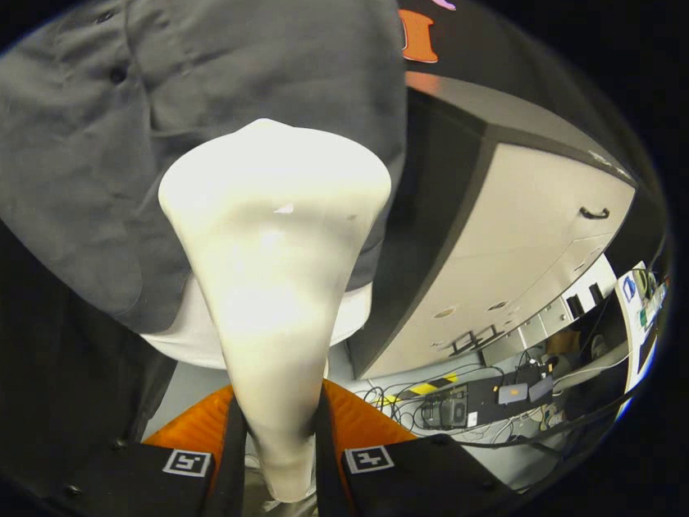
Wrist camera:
For the floor near (387,390) versus the surface at (336,397), the deeper object is the floor near (387,390).
The range from the camera to the surface at (482,336) is 0.68 m.
Of the yellow-and-black striped strip near (432,386) and the dark grey shirt near (207,135), nearest the camera position is the dark grey shirt.
By my estimate, the surface at (230,129) is 0.17 m from the camera.
The range from the camera to the surface at (152,339) is 0.30 m.
Of the surface at (165,304) and the surface at (486,286), the camera is farther from the surface at (486,286).
In the real scene, the surface at (230,129) and the surface at (482,336) are separated by 0.79 m, point to point.
